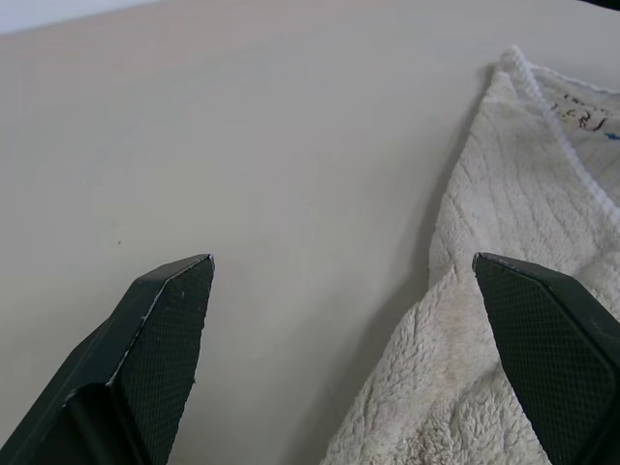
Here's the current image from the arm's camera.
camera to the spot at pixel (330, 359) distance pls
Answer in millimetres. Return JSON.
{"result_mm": 145}
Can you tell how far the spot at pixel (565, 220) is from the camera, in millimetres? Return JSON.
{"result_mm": 203}
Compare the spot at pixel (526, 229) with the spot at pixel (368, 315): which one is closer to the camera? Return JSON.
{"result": "spot at pixel (368, 315)"}
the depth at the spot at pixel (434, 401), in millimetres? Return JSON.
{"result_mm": 128}
